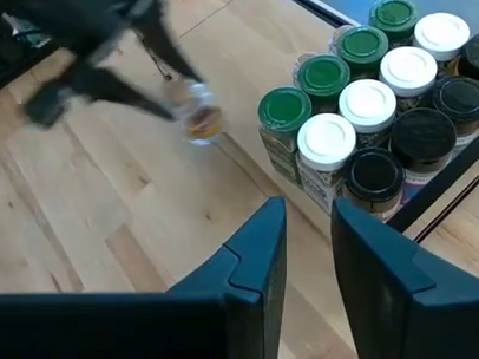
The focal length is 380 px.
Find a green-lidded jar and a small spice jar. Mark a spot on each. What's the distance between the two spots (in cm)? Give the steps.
Green-lidded jar: at (286, 103), depth ≈ 31.8 cm
Small spice jar: at (326, 134), depth ≈ 29.6 cm
Difference in the image plane ≈ 4.0 cm
Depth difference = 31.8 − 29.6 = 2.2 cm
Straight-line distance = √(difference in the image plane² + depth difference²) = √(4.0² + 2.2²) = 4.6 cm
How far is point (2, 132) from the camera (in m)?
0.575
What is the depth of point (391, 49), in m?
0.347
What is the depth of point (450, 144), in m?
0.269
